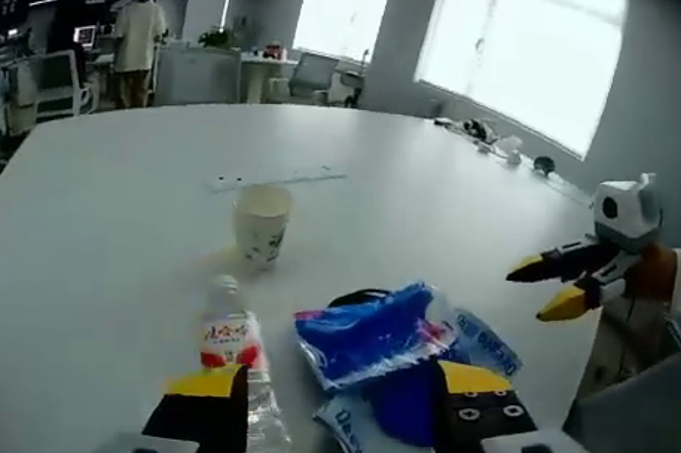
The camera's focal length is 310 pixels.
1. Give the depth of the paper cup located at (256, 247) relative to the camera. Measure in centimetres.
33.0
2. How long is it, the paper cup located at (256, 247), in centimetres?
9.4
